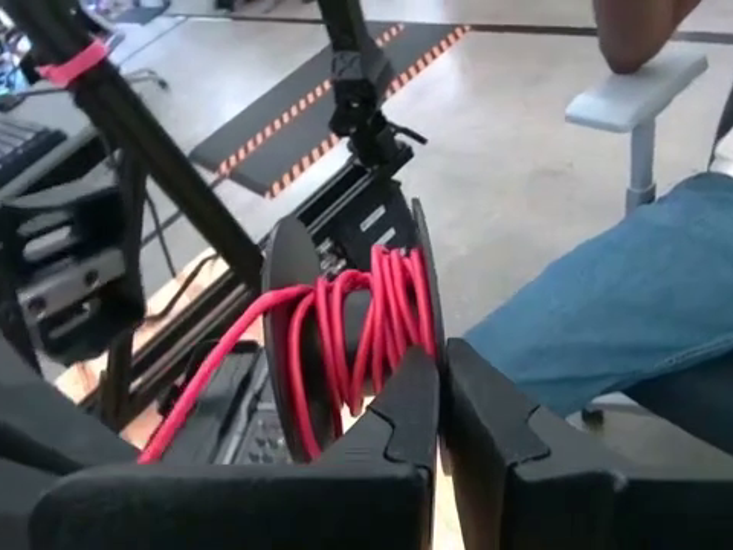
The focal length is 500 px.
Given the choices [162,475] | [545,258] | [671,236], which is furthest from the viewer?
[545,258]

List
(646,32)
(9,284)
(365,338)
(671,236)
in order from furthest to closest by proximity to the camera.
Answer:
(646,32) → (671,236) → (9,284) → (365,338)

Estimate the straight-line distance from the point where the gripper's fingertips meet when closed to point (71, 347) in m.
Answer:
0.13

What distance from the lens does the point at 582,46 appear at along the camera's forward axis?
2188 millimetres

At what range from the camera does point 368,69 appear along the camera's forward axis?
632mm

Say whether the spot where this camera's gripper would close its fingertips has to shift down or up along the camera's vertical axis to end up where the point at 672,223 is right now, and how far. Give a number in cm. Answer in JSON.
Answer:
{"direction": "up", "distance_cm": 8.2}

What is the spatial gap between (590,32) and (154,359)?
242.7 cm

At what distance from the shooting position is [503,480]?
0.06 m

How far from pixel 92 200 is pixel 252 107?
10.460 ft

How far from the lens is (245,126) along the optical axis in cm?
297.7

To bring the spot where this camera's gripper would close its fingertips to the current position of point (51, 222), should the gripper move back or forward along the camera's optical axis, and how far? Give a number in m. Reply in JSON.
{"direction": "forward", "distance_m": 0.055}

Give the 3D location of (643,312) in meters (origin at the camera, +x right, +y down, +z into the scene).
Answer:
(0.309, 0.042, 0.530)

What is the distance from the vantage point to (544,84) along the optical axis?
211.4 cm

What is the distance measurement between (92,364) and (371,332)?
2.320 ft

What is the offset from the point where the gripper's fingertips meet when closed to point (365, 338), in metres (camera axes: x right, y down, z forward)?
(-0.017, -0.006, 0.002)

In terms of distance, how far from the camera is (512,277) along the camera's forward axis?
150.2 centimetres

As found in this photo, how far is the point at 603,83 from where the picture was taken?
2.287 ft

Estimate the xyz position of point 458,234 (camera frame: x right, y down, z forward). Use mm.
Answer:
(326, -142, 1719)

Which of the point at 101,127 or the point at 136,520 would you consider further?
the point at 101,127

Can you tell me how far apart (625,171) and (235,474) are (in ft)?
5.98

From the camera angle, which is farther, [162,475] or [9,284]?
[9,284]

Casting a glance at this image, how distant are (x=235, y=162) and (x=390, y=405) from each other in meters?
2.79

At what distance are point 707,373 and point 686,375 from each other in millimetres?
24

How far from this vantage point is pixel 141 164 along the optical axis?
1.655 feet

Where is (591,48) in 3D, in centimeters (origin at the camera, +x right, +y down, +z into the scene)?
(101.0, -101.7, 215.0)

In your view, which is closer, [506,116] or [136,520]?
[136,520]

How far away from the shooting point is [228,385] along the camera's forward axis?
0.56 metres
